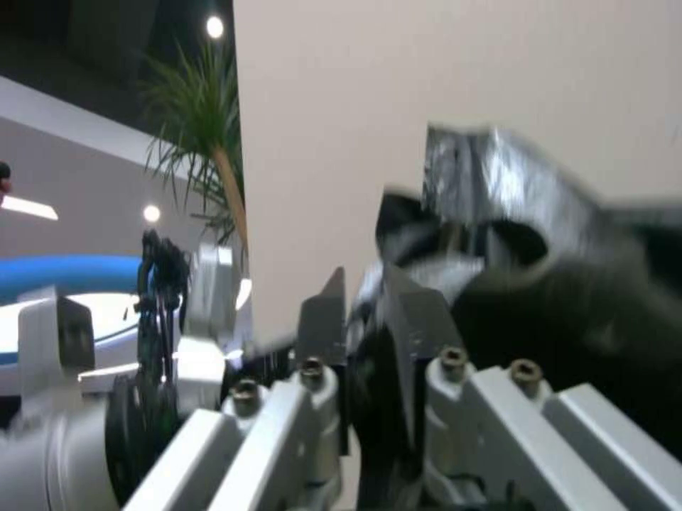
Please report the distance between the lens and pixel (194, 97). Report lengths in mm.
around 1427 mm
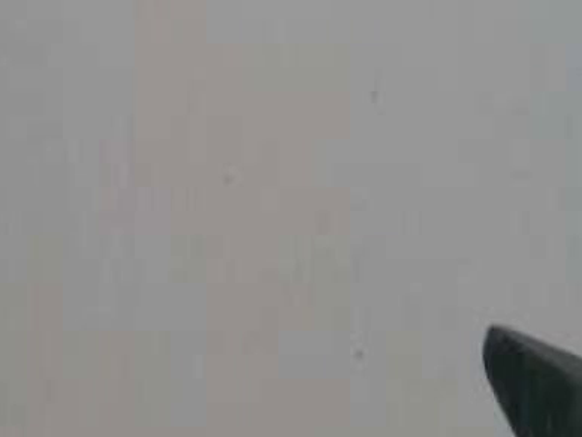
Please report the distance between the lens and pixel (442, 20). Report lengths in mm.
around 450 mm
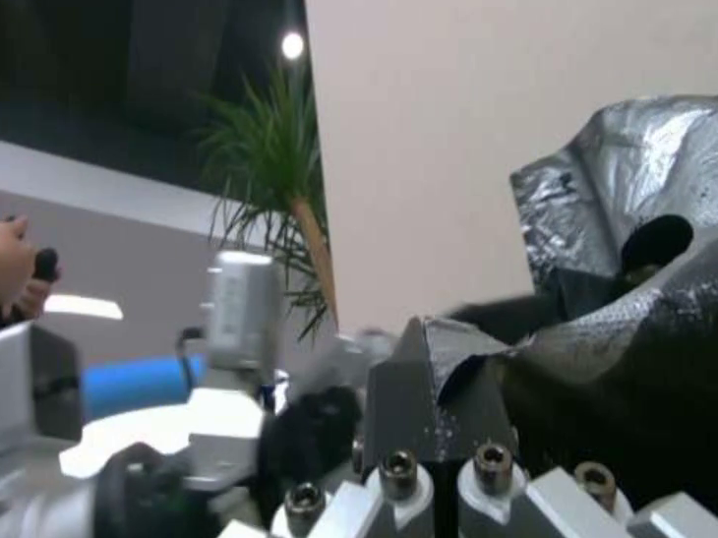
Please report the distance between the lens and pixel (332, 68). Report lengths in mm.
around 1048 mm
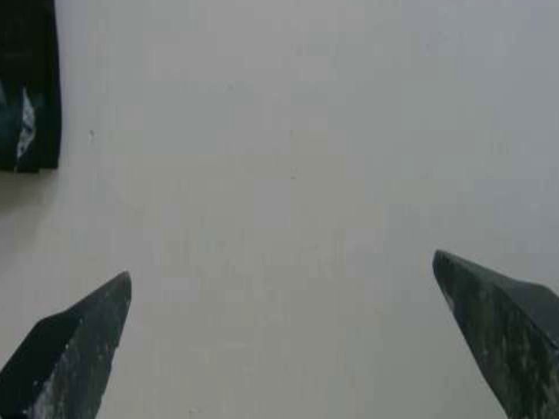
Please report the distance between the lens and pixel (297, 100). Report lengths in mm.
around 474 mm
